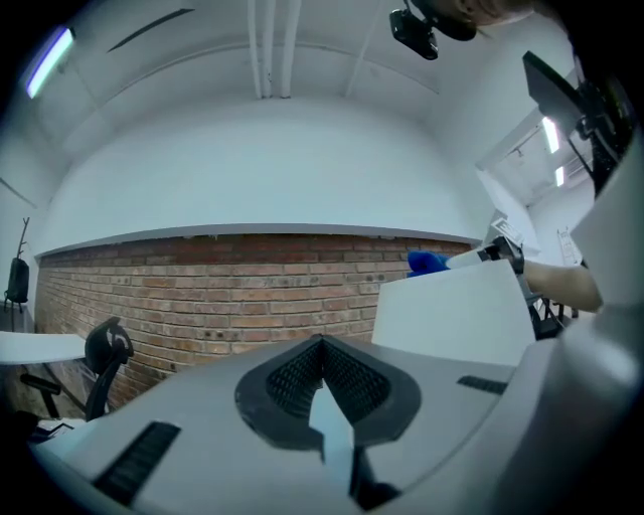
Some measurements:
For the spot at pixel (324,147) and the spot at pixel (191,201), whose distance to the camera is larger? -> the spot at pixel (324,147)
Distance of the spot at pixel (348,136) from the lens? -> 91.0 cm
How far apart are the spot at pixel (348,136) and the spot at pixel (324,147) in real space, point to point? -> 27.5 cm
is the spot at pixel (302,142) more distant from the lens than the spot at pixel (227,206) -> yes
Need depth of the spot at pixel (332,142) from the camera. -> 85.2 cm
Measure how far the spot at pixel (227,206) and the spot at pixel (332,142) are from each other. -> 77.0 cm
